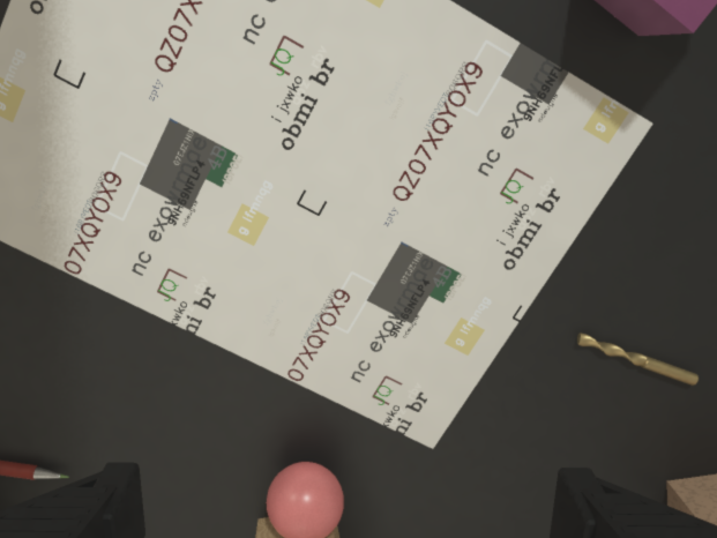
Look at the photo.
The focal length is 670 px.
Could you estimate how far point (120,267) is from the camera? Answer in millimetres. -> approximately 349 millimetres
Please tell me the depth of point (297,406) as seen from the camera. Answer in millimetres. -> approximately 379 millimetres
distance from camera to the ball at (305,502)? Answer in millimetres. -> approximately 353 millimetres
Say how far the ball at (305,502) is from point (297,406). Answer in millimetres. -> approximately 52 millimetres
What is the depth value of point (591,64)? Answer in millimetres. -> approximately 330 millimetres
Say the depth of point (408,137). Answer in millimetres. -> approximately 336 millimetres
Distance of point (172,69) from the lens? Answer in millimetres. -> approximately 321 millimetres
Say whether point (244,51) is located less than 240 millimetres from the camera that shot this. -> nope
